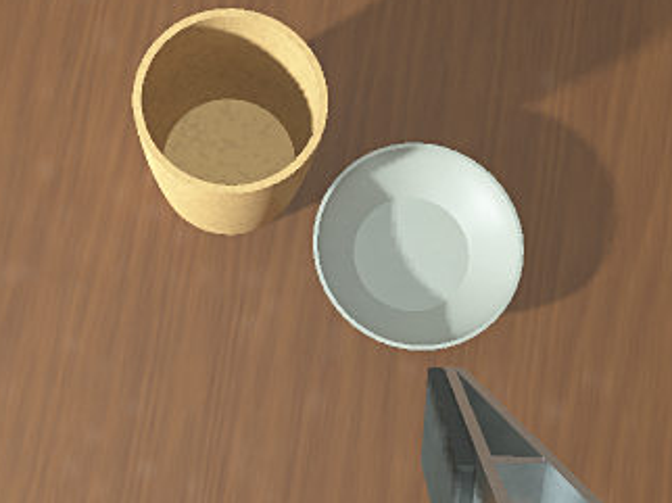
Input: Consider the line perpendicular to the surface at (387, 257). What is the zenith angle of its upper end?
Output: 0°
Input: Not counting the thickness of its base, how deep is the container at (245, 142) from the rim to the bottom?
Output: 71 mm
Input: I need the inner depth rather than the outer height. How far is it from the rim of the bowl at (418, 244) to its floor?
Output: 17 mm
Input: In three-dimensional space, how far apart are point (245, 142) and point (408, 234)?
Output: 78 mm
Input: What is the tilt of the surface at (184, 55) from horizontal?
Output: 88°
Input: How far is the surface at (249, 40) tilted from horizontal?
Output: 89°
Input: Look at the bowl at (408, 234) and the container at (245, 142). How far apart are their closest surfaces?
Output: 11 mm
